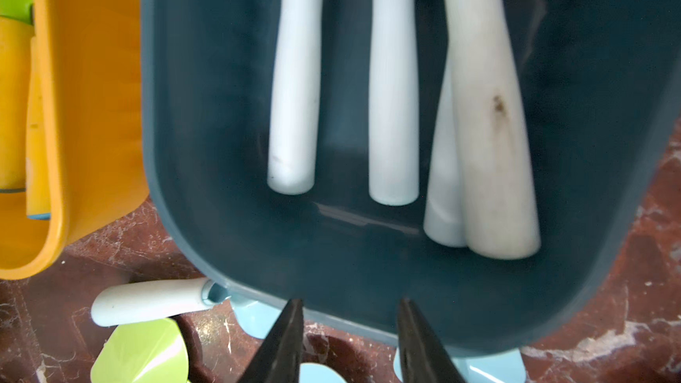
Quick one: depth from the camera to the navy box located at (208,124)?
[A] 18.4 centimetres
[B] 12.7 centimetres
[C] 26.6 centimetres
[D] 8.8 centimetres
B
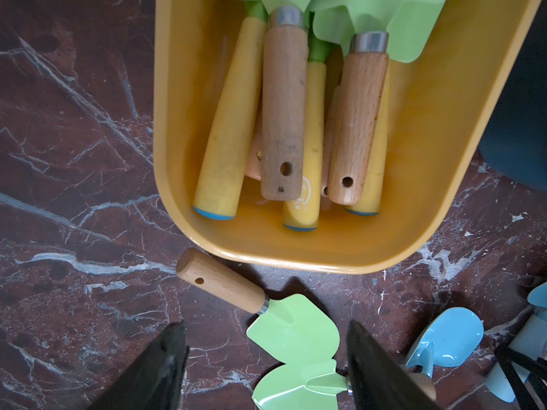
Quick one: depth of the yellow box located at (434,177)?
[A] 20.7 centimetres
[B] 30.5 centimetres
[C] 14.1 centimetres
C
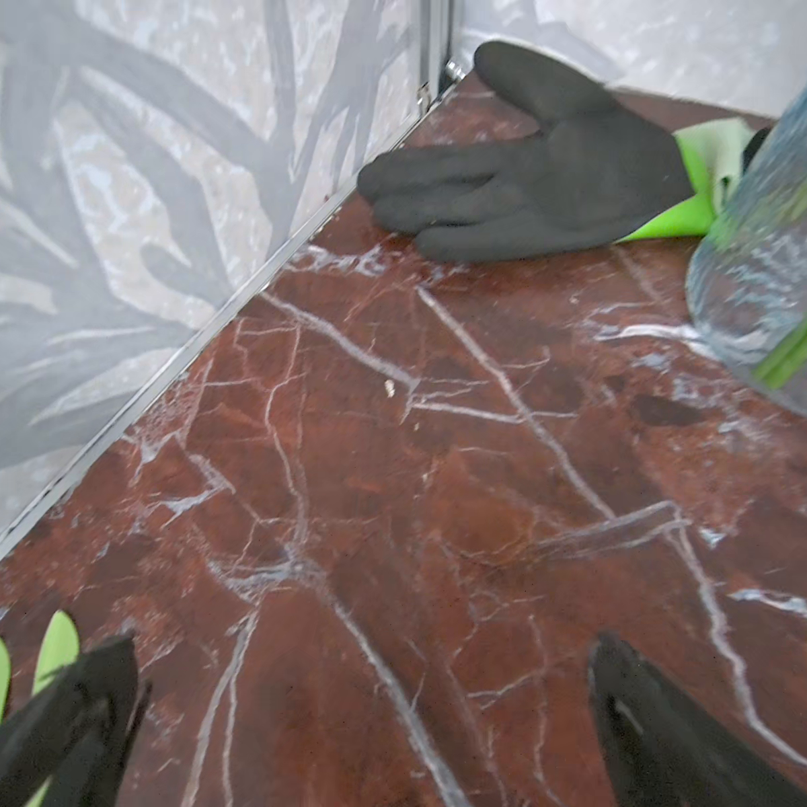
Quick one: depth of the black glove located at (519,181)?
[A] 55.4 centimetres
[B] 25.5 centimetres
B
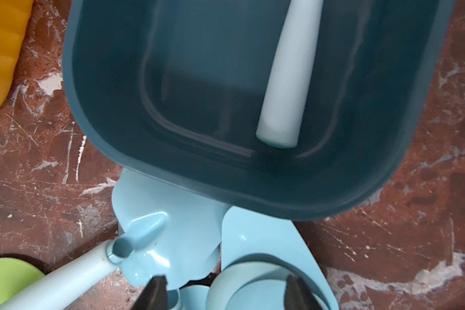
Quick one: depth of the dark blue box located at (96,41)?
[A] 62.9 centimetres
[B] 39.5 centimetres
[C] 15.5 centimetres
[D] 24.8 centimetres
C
